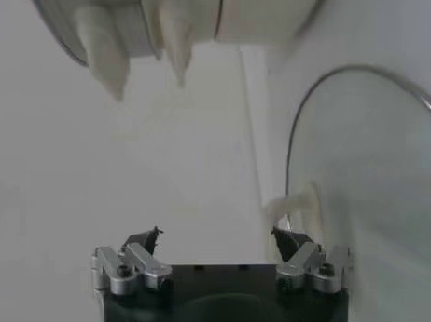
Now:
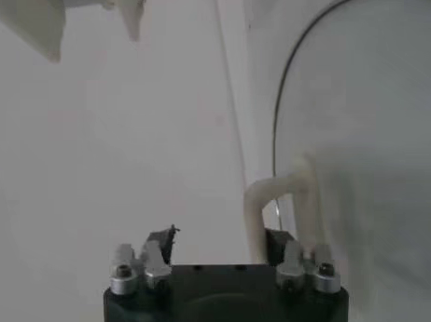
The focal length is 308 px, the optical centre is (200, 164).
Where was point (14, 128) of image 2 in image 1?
[59, 147]
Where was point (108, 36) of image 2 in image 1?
[144, 71]
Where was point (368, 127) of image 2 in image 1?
[360, 165]
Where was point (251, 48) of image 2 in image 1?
[270, 89]
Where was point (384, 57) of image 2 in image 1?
[371, 115]
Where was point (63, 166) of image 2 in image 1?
[99, 181]
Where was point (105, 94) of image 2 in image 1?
[139, 120]
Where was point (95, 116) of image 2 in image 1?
[129, 139]
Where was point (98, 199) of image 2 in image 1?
[127, 213]
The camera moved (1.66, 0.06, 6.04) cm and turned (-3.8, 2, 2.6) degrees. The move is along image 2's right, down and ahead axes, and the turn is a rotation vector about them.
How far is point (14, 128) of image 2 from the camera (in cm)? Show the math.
In image 1: (59, 147)
Lens distortion: small
Corrected for the turn = (59, 147) rotated by (3.8, -2, -2.6) degrees = (44, 133)
Disparity in x = 44 - 14 = 30 px
Pixels from centre = 44 - 200 = -156 px
Depth = (focal length * move right - pixels from centre * move ahead) / disparity = (308 * 1.66 - (-156) * 6.04) / 30 = (511.28 - (-942.24)) / 30 = 1453.52 / 30 = 48.5 cm
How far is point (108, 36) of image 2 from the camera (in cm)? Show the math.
In image 1: (144, 71)
Lens distortion: small
Corrected for the turn = (144, 71) rotated by (3.8, -2, -2.6) degrees = (127, 50)
Disparity in x = 127 - 108 = 19 px
Pixels from centre = 127 - 200 = -73 px
Depth = (focal length * move right - pixels from centre * move ahead) / disparity = (308 * 1.66 - (-73) * 6.04) / 19 = (511.28 - (-440.92)) / 19 = 952.2 / 19 = 50.1 cm
